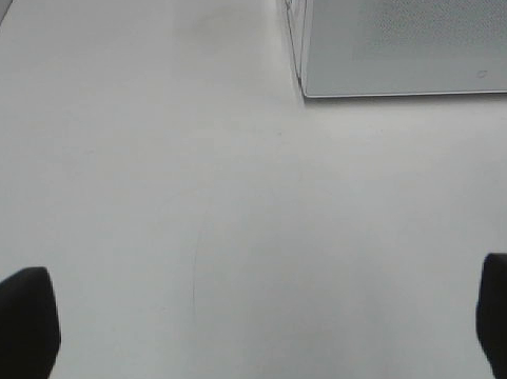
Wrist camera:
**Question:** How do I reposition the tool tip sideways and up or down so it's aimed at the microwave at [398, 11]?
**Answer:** 12.7 cm to the right, then 2.9 cm up

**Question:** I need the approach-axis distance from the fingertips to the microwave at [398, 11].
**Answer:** 37.8 cm

